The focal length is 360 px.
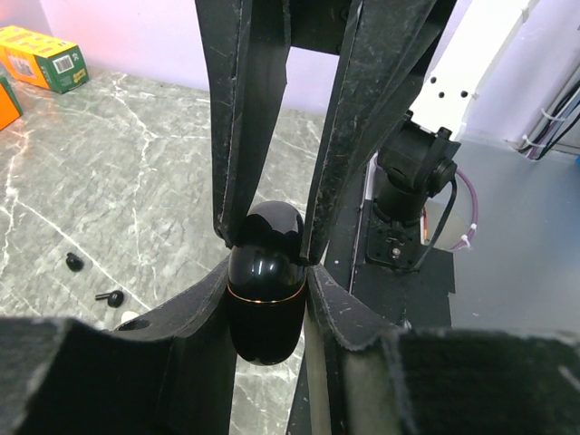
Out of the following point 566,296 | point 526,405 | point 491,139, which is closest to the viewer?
point 526,405

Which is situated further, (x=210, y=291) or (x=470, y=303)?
(x=470, y=303)

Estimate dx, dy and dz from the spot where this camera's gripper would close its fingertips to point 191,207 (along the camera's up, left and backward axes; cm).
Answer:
(3.5, 12.8, -33.9)

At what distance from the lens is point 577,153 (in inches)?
25.94

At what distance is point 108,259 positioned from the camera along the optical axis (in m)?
0.41

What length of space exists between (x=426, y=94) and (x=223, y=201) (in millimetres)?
350

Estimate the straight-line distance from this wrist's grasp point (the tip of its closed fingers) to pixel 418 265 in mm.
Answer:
336

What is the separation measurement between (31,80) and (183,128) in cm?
31.7

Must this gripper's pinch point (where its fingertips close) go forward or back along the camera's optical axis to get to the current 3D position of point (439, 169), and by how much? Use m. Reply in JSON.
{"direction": "forward", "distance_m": 0.243}

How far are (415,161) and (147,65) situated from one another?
633 mm

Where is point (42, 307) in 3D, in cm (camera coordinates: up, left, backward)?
(-9.2, 25.8, -36.7)

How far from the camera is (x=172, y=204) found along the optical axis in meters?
0.49

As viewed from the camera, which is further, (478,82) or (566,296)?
(566,296)

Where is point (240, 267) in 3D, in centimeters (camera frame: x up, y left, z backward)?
(-1.4, 1.4, -10.4)

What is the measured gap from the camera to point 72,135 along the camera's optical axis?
0.57 meters

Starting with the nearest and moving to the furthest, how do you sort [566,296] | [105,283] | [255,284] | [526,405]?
[526,405], [255,284], [105,283], [566,296]

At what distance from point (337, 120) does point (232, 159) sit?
0.03 meters

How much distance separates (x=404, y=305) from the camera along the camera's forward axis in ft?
1.33

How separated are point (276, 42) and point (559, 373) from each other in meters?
0.10

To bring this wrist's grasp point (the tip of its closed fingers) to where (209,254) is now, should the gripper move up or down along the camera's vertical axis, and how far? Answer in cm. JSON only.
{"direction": "down", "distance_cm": 2.5}

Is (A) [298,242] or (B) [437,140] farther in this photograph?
(B) [437,140]

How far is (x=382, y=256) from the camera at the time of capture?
445 millimetres

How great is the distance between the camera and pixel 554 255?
0.48 metres

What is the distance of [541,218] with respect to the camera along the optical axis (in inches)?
21.00

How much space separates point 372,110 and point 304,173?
1.585ft

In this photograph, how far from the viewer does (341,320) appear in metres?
0.08

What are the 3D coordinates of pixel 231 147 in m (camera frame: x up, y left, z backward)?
(0.018, 0.015, -0.090)
